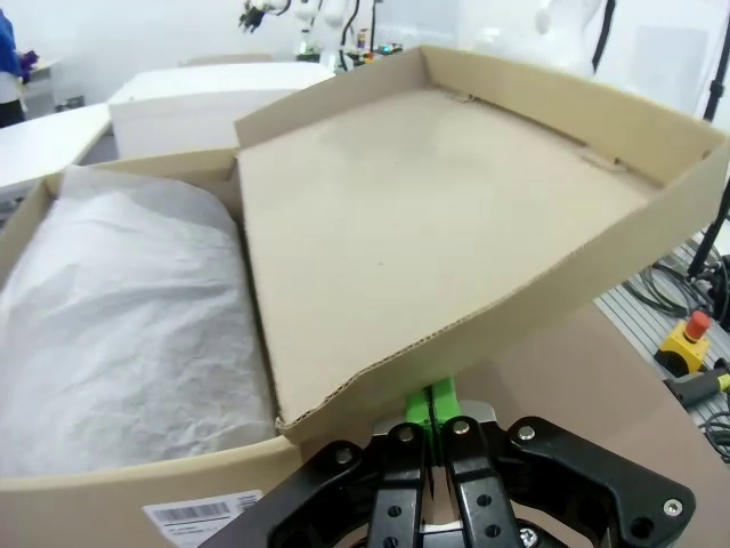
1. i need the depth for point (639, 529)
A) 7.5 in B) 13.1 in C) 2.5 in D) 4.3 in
C)
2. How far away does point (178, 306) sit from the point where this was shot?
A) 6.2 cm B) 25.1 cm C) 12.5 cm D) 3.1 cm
B)
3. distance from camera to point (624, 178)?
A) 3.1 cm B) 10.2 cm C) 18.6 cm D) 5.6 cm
C)
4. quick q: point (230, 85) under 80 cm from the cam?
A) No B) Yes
B)
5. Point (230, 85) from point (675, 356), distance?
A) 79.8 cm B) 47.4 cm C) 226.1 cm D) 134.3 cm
A)
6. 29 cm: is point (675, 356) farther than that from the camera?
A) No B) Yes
B)
